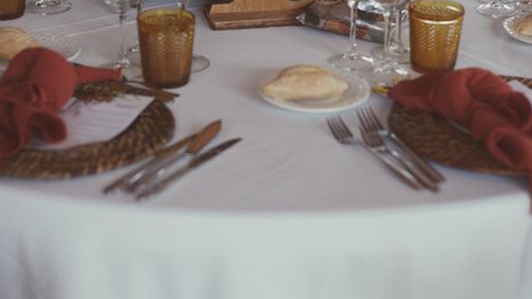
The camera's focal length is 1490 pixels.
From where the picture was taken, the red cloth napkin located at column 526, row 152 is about 177 cm away.
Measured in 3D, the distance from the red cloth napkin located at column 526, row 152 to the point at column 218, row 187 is 37 cm.
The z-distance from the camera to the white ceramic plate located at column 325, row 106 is 195 cm.
